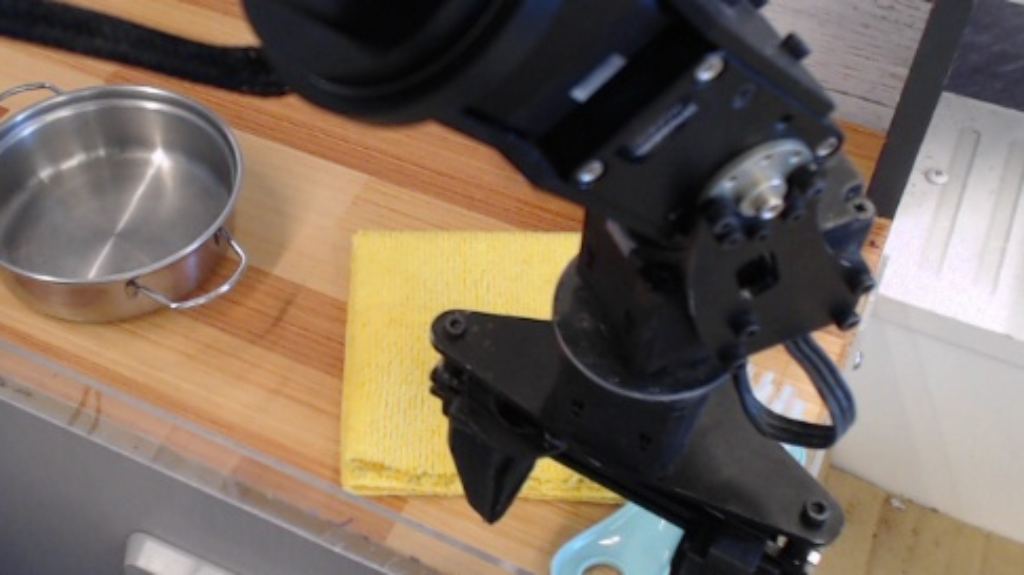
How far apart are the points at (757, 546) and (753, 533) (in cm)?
0.3
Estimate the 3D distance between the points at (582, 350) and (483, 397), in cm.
6.5
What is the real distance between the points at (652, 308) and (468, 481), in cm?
11.8
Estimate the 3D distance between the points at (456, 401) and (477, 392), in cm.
1.2
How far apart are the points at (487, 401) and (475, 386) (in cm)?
0.5
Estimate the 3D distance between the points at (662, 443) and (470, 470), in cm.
6.9
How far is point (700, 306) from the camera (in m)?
0.217
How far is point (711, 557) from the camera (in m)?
0.292
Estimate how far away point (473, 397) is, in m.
0.315
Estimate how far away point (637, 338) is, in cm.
24.2
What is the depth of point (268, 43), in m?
0.154
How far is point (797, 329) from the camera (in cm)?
24.0
